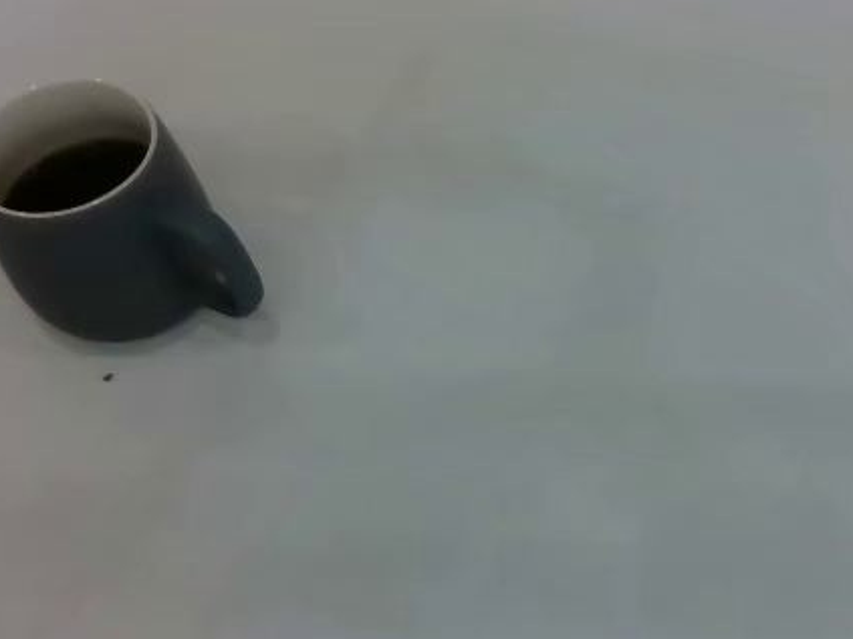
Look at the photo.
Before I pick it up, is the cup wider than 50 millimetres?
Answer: yes
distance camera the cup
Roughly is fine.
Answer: 519 millimetres
